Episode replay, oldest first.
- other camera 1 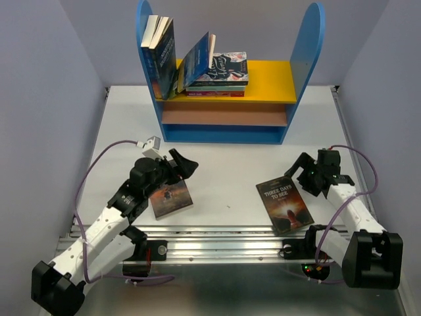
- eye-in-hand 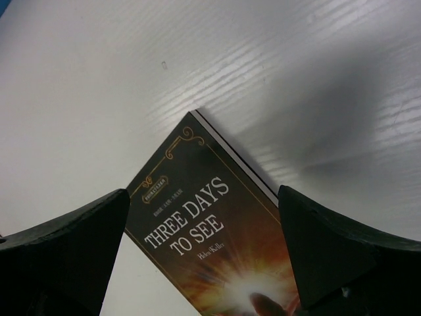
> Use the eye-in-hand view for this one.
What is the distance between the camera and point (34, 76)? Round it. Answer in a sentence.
Point (34, 76) lies at roughly 9 inches from the camera.
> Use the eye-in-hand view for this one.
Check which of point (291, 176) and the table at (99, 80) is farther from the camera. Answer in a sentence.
Of point (291, 176) and the table at (99, 80), the one sitting further away is the table at (99, 80).
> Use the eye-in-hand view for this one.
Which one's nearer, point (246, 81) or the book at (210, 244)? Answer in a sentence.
In the depth comparison of point (246, 81) and the book at (210, 244), the closer one is point (246, 81).
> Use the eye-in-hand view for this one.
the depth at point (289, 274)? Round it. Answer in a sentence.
Seen from the camera, point (289, 274) lies at a depth of 7 inches.
